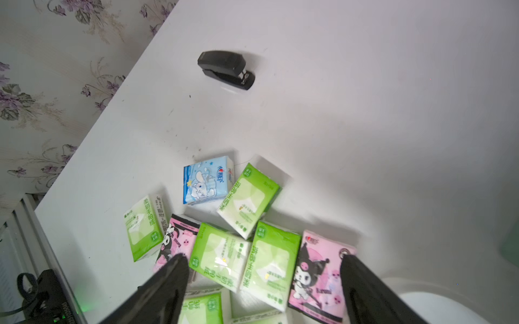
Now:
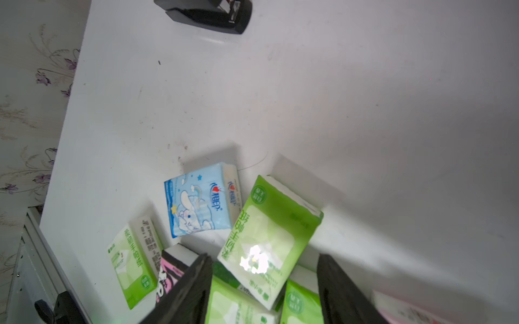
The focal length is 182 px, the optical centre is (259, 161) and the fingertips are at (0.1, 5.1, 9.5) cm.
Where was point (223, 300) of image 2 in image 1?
[215, 238]
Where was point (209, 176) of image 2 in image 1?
[217, 163]
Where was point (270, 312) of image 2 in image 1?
[246, 240]
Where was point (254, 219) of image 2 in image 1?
[243, 185]
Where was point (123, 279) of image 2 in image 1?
[134, 236]
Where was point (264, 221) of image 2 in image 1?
[249, 186]
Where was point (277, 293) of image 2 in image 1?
[251, 228]
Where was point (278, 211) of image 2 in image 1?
[257, 181]
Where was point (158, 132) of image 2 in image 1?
[180, 138]
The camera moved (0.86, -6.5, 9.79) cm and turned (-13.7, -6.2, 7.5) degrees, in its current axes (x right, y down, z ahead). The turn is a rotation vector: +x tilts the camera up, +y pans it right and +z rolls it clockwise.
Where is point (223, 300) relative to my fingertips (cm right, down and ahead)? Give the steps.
In image 1: (215, 238)
Lens distortion: small
Without the rotation = (215, 238) rotated by (13.7, 6.2, -7.5) degrees = (244, 193)
Shift in y = 193 - 300 = -107 px
Pixels from centre = 193 - 161 = 32 px
Depth = (focal length * move down - pixels from centre * move ahead) / shift = (182 * (-6.5) - 32 * 9.79) / (-107) = (-1183 - 313.28) / (-107) = -1496.28 / (-107) = 14.0 cm
Right of the camera: about -2.8 cm
Down from the camera: about 10.1 cm
Offset = (right, down, depth) - fingertips = (-2.8, 10.1, 14.0) - (0.1, 5.1, 9.5) = (-2.9, 5.0, 4.5) cm
Would closing now pinch that exact spot? no
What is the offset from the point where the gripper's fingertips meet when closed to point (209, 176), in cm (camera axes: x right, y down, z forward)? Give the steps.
In image 1: (217, 163)
Lens distortion: small
Without the rotation = (217, 163) rotated by (13.7, 6.2, -7.5) degrees = (234, 123)
Shift in y = 123 - 176 = -53 px
Pixels from centre = 123 - 161 = -38 px
Depth = (focal length * move down - pixels from centre * move ahead) / shift = (182 * (-6.5) - (-38) * 9.79) / (-53) = (-1183 - (-372.02)) / (-53) = -810.98 / (-53) = 15.3 cm
Right of the camera = (x - centre x) * depth / focal length = (209 - 259) * 15.3 / 182 = -4.2 cm
Down from the camera = (y - centre y) * depth / focal length = (176 - 161) * 15.3 / 182 = 1.3 cm
Offset = (right, down, depth) - fingertips = (-4.2, 1.3, 15.3) - (0.1, 5.1, 9.5) = (-4.3, -3.8, 5.8) cm
Would closing now pinch that exact spot? no
